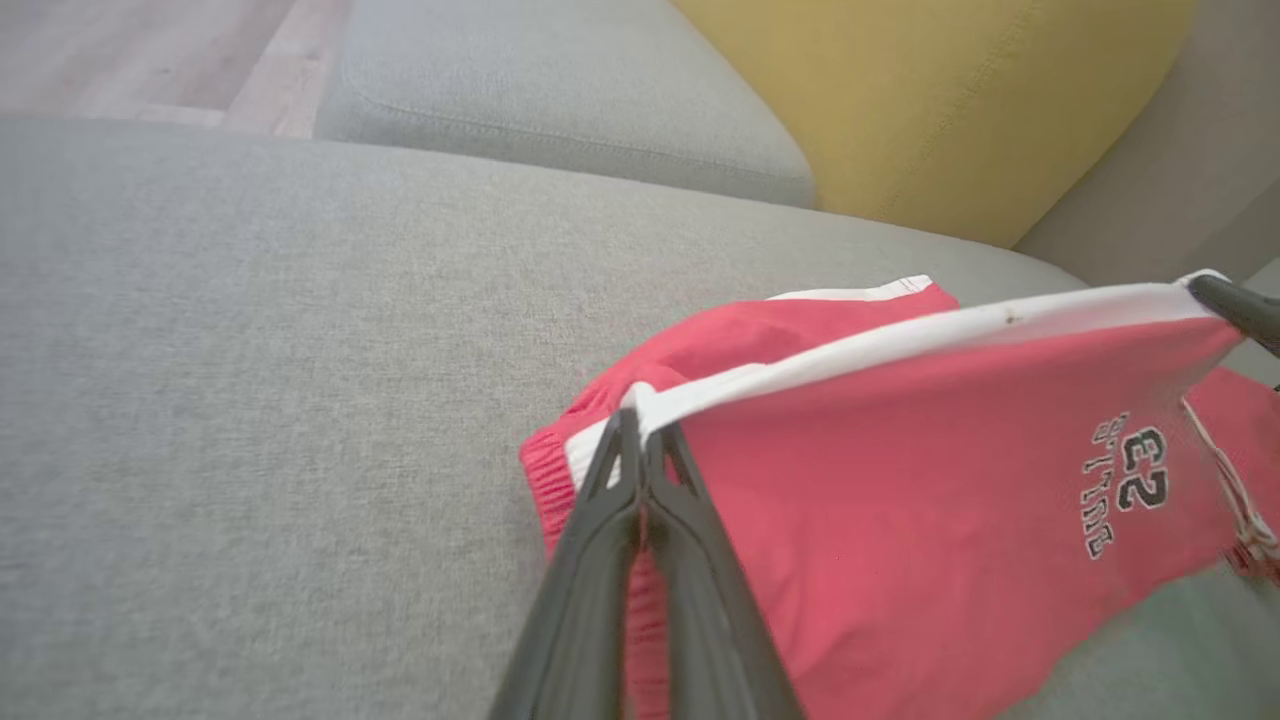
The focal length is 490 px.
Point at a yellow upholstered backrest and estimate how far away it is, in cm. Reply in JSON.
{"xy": [953, 103], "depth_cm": 51.8}
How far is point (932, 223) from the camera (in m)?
0.615
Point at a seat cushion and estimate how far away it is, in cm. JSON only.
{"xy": [584, 86], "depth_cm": 50.6}
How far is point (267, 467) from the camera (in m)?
0.155
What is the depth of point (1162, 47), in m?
0.494
